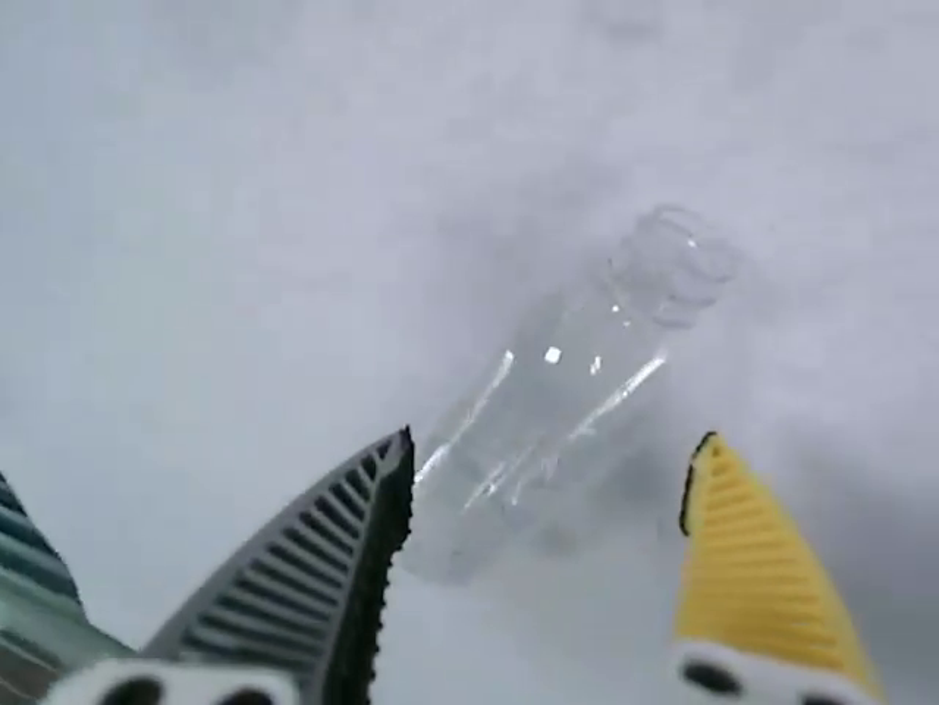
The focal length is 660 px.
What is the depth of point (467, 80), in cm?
14.4
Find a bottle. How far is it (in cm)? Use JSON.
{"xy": [555, 414], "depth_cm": 18.7}
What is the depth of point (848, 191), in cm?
12.5
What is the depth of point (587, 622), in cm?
23.2
